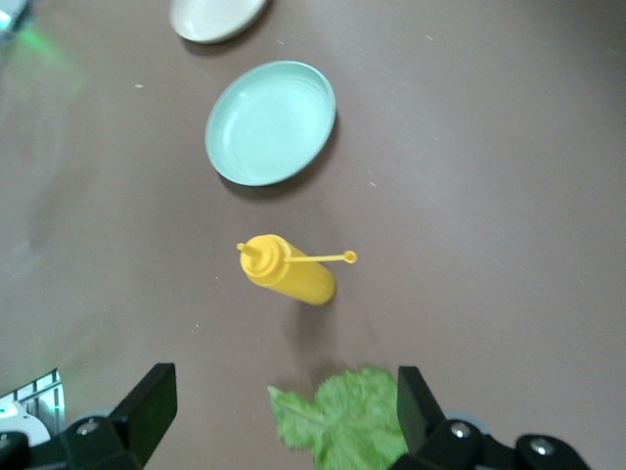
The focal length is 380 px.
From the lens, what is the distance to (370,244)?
0.456 m

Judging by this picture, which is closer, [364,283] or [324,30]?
[364,283]

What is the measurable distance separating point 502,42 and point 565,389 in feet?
1.337

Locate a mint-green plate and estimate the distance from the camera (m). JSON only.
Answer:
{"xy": [271, 122], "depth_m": 0.556}

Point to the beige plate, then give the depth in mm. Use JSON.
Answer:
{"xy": [210, 15], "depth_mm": 676}

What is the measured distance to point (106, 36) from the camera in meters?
0.779

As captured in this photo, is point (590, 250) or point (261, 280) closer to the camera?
point (261, 280)

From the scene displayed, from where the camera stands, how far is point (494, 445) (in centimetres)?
10.5

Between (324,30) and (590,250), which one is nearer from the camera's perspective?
(590,250)

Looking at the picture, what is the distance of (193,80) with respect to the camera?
0.650 metres

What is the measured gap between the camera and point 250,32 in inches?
25.01

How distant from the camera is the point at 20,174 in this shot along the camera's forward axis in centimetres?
73.7

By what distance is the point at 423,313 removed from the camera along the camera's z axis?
0.413 m

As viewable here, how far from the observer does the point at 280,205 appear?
0.515 meters

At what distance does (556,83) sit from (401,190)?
0.706 feet

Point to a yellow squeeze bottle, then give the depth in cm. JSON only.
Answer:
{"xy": [289, 272], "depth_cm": 34.0}

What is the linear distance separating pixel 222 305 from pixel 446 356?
0.283 m

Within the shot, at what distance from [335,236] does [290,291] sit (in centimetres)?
12.4

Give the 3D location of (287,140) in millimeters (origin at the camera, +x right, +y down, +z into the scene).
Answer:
(-40, -136, 537)

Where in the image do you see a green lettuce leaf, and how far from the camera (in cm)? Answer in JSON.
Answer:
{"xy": [342, 421], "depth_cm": 39.6}

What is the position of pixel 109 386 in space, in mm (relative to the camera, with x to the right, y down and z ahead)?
(-287, 208, 522)
